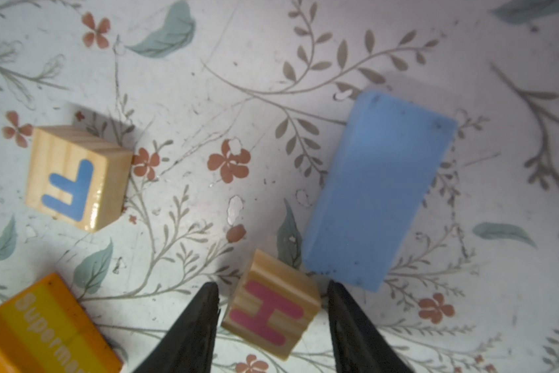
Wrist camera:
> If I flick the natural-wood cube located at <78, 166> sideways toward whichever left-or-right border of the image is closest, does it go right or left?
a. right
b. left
b. left
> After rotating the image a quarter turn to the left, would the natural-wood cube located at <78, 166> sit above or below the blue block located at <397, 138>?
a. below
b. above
a. below
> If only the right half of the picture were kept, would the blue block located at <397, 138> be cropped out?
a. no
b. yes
a. no
